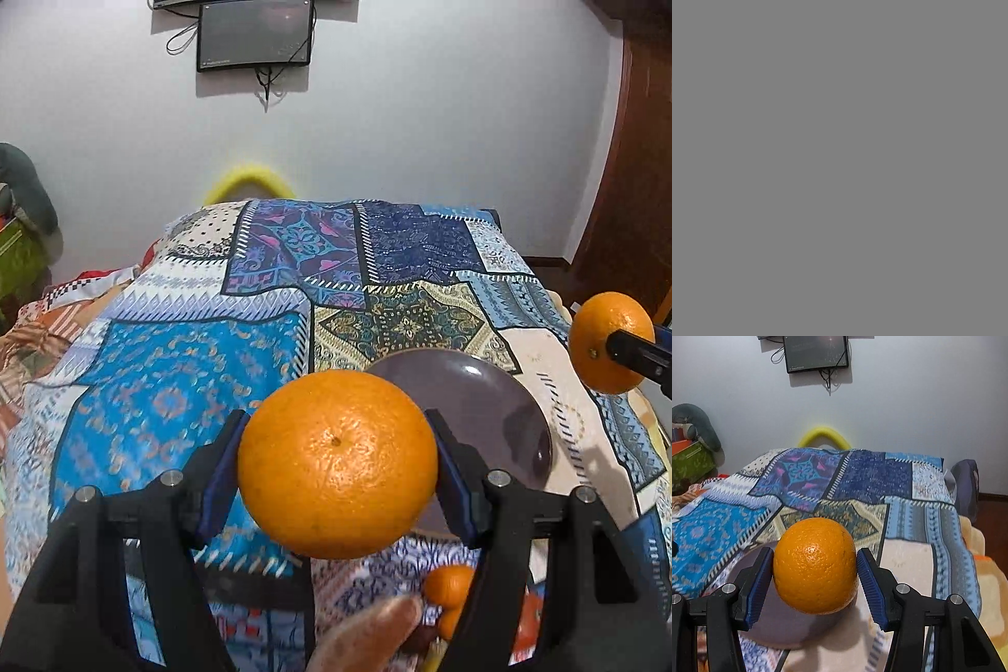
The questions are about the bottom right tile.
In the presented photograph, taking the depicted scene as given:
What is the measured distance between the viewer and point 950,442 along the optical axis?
3.858ft

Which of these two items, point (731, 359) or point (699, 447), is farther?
point (699, 447)

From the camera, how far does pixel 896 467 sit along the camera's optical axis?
1.664ft

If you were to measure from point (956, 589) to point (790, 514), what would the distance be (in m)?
0.359

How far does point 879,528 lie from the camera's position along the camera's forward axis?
1.176 ft

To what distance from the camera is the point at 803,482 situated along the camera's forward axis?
1.640 ft

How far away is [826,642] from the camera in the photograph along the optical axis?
186 mm

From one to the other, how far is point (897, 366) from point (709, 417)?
1.484m

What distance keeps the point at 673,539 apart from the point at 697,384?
65.90 inches

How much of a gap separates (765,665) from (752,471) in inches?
19.66

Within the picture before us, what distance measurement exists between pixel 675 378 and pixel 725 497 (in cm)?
168.1

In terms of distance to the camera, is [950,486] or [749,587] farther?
[950,486]

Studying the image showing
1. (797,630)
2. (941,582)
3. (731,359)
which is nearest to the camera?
(797,630)

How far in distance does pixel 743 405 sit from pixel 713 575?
1343 mm

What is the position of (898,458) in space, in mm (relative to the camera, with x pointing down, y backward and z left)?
(-134, -534, -177)

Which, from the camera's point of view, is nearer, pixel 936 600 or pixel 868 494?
pixel 936 600

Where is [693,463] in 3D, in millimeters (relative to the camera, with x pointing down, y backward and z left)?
(-327, -1132, 1136)

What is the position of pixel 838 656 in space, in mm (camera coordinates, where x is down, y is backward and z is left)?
(180, -172, -6)

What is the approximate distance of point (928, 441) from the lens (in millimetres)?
1200

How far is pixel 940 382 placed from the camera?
944 millimetres

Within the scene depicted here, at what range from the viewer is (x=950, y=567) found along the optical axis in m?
0.259

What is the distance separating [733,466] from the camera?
145.3 centimetres

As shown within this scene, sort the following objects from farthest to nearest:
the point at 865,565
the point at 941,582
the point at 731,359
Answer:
1. the point at 731,359
2. the point at 941,582
3. the point at 865,565
